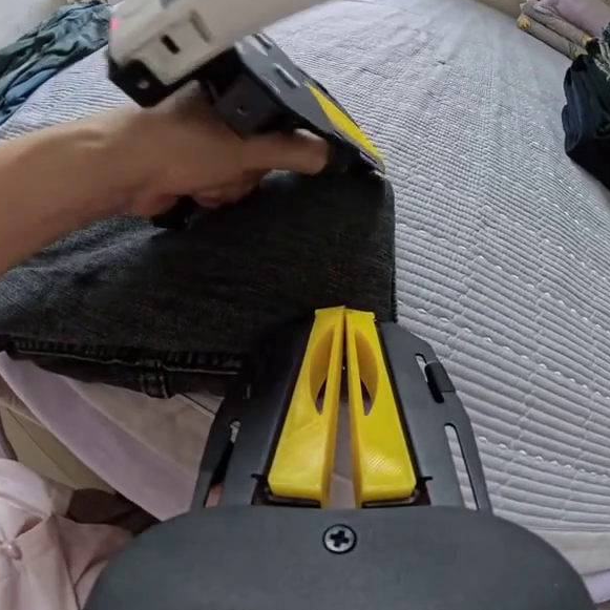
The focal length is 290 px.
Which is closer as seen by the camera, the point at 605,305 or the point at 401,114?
the point at 605,305

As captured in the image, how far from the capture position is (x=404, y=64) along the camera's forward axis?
0.396m

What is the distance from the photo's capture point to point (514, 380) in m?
0.181

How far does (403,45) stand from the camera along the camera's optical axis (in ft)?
1.433

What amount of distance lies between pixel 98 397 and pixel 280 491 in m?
0.199

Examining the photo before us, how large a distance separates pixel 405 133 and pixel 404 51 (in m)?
0.327

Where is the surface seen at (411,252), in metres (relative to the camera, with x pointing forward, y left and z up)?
(0.224, -0.085, 0.043)

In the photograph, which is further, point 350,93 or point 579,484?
point 350,93

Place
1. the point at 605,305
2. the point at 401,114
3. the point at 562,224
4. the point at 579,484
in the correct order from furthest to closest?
the point at 401,114 > the point at 562,224 > the point at 605,305 > the point at 579,484

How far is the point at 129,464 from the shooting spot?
0.568 feet

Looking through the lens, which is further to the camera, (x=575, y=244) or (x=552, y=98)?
(x=552, y=98)

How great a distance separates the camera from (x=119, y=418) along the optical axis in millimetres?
182

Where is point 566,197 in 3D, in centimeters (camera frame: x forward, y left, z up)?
(27.4, -34.0, 14.6)

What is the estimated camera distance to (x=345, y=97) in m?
0.324

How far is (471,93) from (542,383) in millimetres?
471

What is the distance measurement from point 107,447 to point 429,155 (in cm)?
40.2

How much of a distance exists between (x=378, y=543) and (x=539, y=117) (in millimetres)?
650

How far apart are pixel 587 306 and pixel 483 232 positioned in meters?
0.140

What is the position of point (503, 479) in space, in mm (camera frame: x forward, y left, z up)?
(154, -136, -124)

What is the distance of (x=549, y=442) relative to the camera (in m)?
0.162

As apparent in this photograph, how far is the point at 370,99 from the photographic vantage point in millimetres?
325

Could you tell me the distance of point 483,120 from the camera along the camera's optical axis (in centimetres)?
33.0

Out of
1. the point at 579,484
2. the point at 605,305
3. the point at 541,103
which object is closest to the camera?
the point at 579,484
